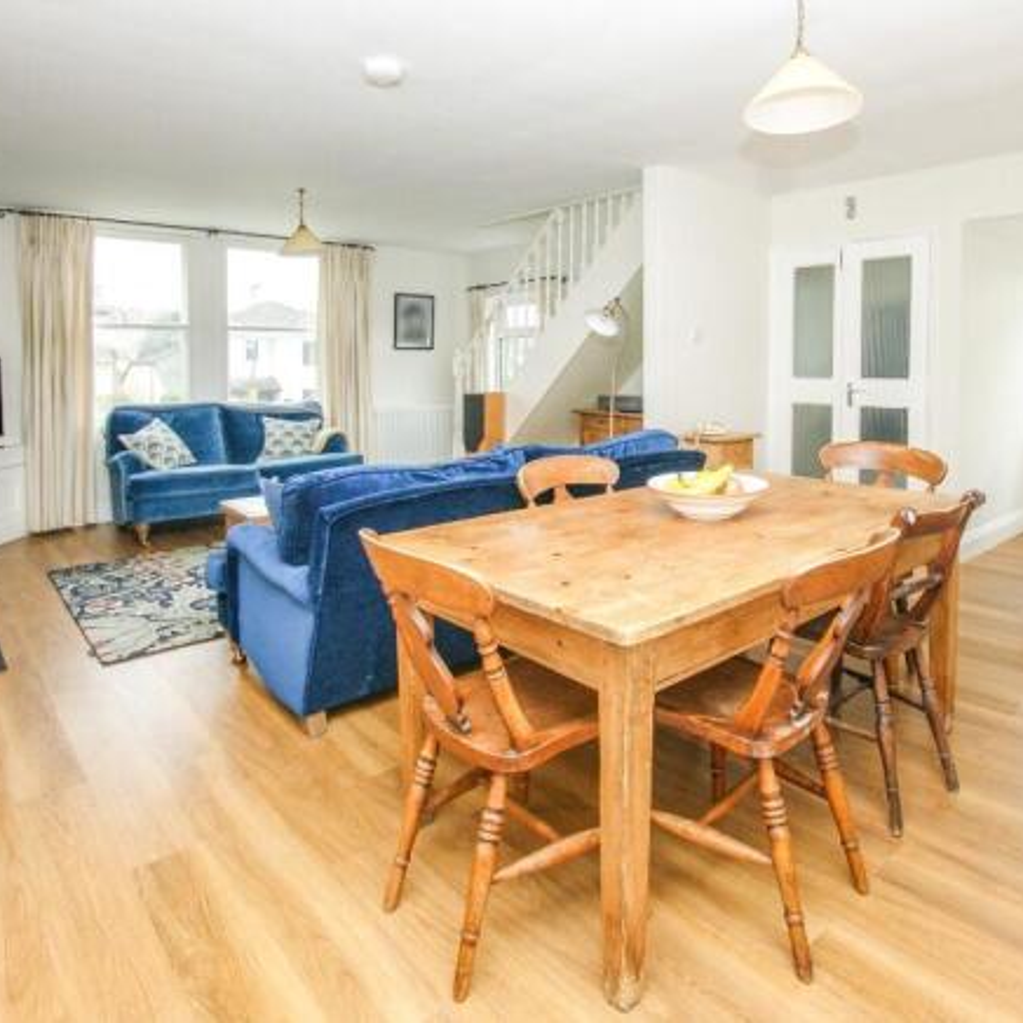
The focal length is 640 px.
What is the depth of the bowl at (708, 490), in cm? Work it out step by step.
Edge pixels: (652, 491), (768, 481)
Real size ≈ 36.0 cm
Apparent size = √((768 - 652)² + (491 - 481)²) = 116 px
Distance from the camera = focal length × real size / apparent size = 640 × 36.0 / 116 = 198.6 cm
